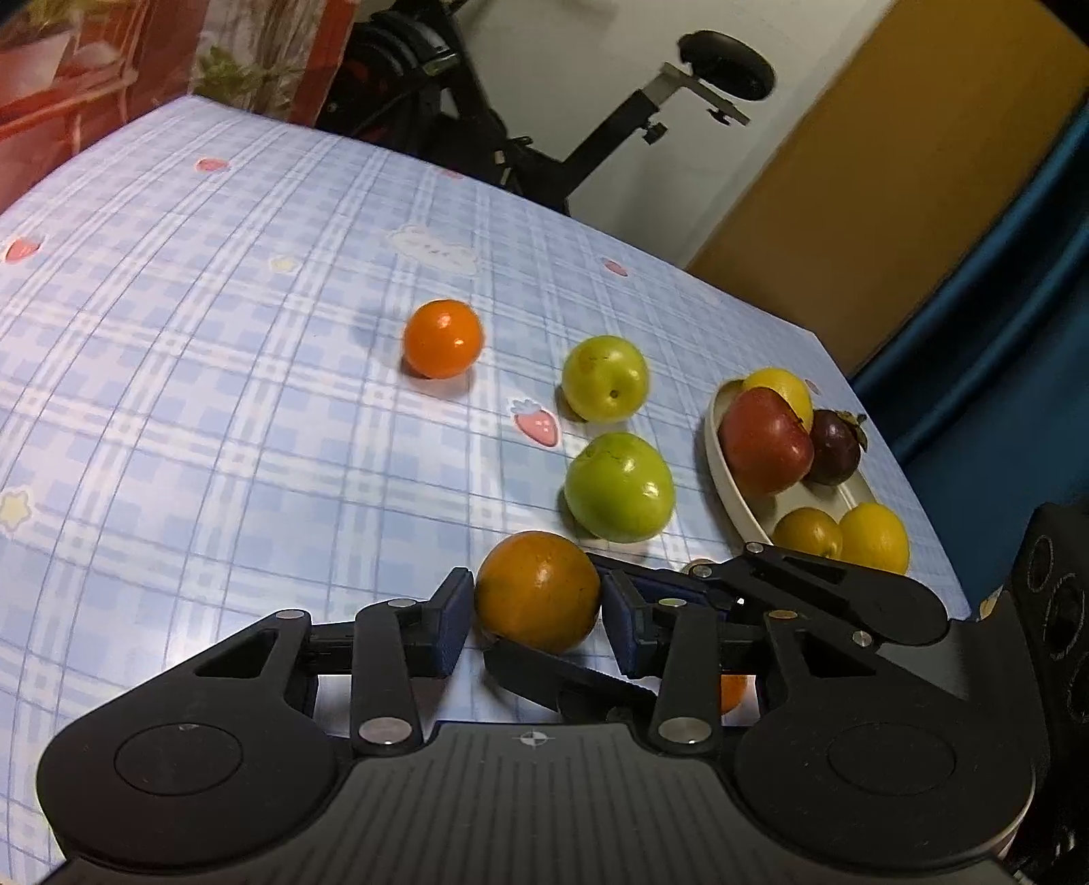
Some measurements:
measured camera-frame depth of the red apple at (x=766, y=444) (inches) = 9.7
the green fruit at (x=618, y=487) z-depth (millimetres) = 197
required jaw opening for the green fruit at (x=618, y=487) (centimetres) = 4.6
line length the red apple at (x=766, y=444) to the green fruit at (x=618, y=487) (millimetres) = 103
